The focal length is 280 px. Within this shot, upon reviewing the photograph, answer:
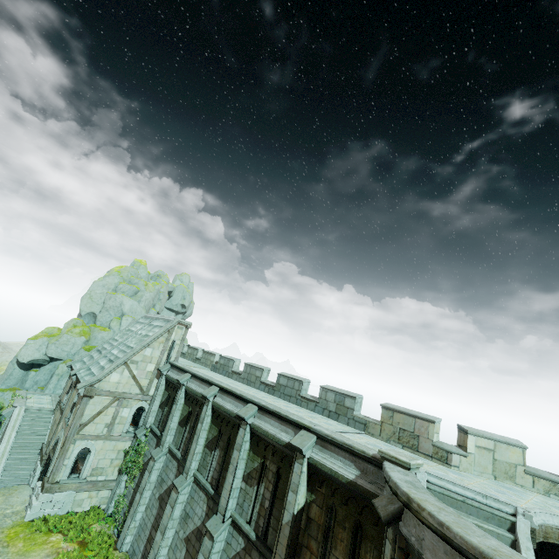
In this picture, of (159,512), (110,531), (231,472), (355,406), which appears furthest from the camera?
(110,531)

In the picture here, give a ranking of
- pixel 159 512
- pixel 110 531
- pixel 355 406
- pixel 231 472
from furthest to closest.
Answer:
pixel 110 531
pixel 159 512
pixel 355 406
pixel 231 472

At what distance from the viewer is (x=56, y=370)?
28.8 metres

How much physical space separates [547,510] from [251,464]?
32.7 feet

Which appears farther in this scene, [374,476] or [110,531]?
[110,531]

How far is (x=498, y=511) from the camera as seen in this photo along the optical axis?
24.1 ft

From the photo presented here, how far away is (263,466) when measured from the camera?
12.0 metres

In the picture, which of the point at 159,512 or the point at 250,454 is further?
the point at 159,512

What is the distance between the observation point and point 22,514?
1669cm

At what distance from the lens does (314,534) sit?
930 centimetres

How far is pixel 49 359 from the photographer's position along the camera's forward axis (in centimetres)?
2969

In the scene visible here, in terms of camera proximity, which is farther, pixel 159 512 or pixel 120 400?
pixel 120 400

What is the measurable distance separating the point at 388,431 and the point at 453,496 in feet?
14.7

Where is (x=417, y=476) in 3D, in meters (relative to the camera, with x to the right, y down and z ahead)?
(4.06, 5.78, 8.20)

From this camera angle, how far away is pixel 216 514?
1213 centimetres

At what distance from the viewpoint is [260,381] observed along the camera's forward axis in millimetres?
18969

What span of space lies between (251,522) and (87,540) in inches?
455

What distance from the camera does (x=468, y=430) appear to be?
10.7 m

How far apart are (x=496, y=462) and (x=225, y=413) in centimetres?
1170

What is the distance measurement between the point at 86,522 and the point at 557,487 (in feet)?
76.8

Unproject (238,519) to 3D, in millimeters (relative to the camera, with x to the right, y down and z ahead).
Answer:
(-1676, 9892, 11531)

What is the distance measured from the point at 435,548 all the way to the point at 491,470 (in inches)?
295

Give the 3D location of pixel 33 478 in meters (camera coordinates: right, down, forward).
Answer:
(-16.91, 13.66, 19.22)
